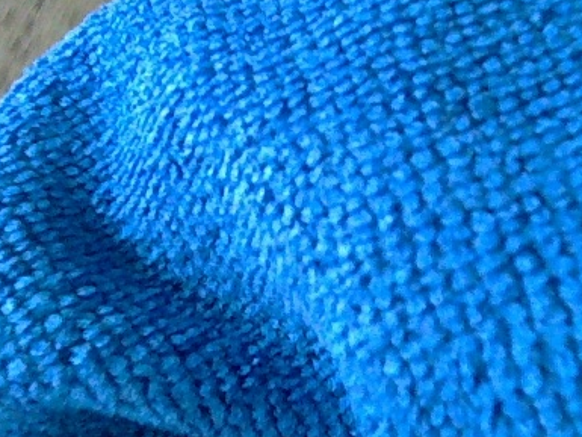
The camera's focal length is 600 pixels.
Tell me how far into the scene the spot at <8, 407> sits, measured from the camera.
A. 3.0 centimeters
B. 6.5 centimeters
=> B
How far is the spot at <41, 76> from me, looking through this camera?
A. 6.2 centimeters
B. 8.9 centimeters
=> B
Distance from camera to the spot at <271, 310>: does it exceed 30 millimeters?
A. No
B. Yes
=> B
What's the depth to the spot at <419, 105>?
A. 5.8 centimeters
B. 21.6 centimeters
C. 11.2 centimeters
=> A
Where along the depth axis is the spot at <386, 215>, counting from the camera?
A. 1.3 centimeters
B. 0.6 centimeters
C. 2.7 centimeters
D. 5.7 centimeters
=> D
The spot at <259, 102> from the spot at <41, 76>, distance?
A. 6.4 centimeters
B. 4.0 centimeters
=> B
